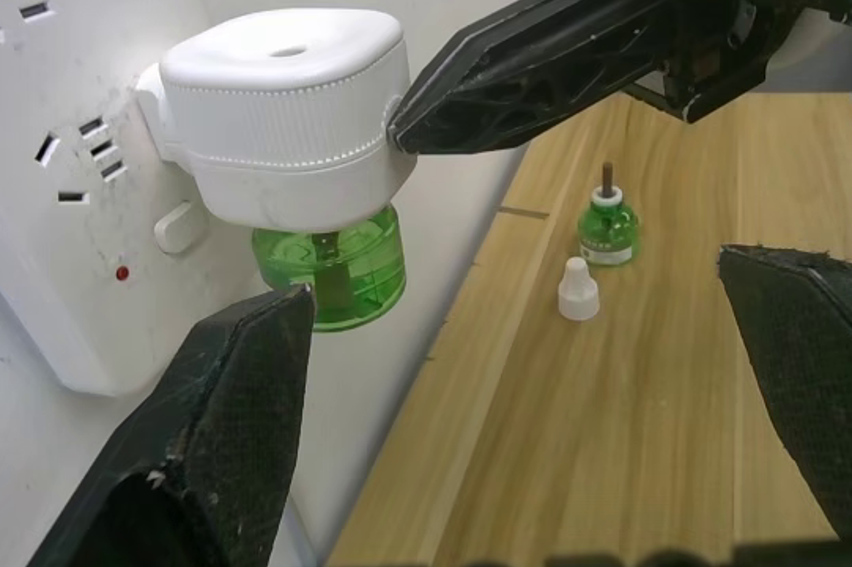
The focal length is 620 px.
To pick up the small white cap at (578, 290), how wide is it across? 3 cm.
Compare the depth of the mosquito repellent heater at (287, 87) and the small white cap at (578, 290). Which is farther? The small white cap.
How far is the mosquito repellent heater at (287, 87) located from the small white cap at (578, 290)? 30 cm.
